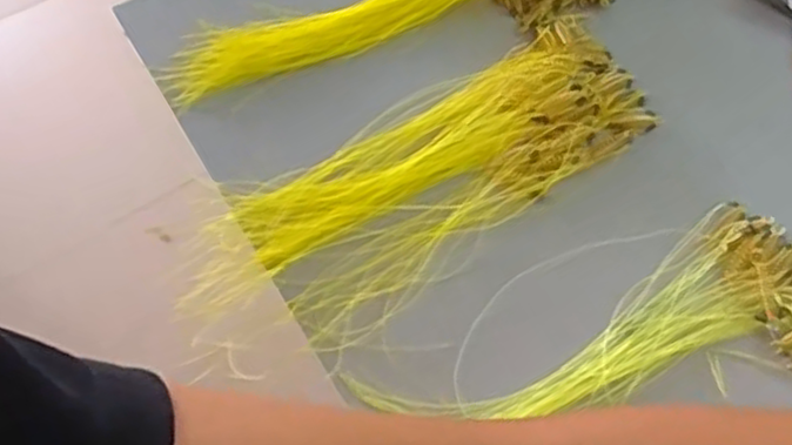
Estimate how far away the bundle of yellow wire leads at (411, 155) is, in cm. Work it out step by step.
Edge pixels: (197, 311), (631, 77)
Real size: about 22.8 cm
Apparent size = sqrt((631 - 197)^2 + (311 - 77)^2) = 493 px
Focal length: about 770 px
Depth = focal length * real size / apparent size = 770 * 22.8 / 493 = 35.6 cm
